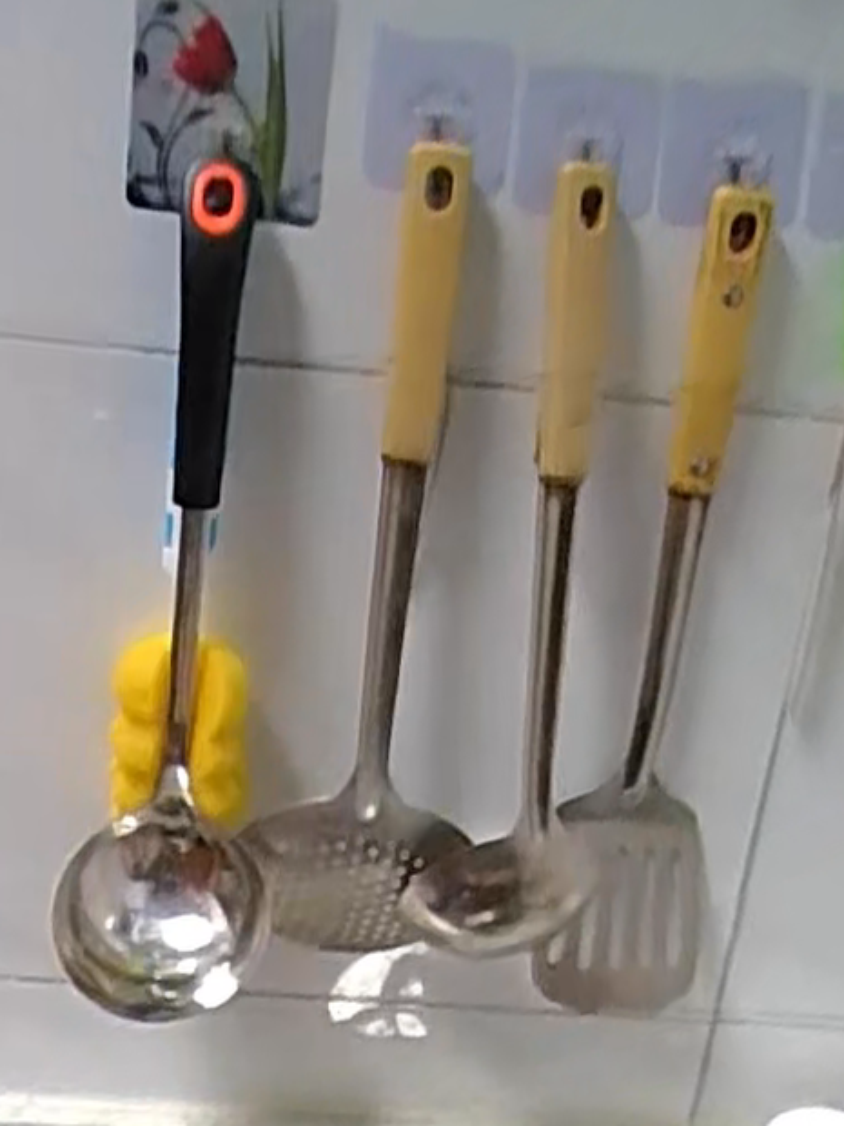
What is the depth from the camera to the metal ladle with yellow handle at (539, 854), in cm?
53.3
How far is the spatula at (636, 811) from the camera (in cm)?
54.9
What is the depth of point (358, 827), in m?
0.516
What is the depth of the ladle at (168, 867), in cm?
50.9
